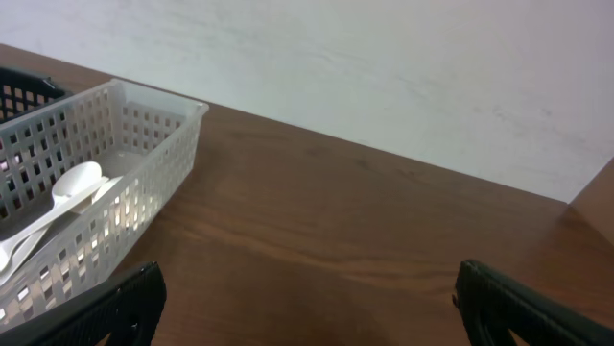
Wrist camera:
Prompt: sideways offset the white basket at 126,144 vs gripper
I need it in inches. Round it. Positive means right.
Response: -9

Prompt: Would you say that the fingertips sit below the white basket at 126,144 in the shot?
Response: yes

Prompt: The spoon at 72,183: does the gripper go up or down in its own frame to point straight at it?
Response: down

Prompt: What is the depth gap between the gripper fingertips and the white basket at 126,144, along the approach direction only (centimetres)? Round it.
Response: 30

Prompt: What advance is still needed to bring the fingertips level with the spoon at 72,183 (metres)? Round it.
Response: 0.20

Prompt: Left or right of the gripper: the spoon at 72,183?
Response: left

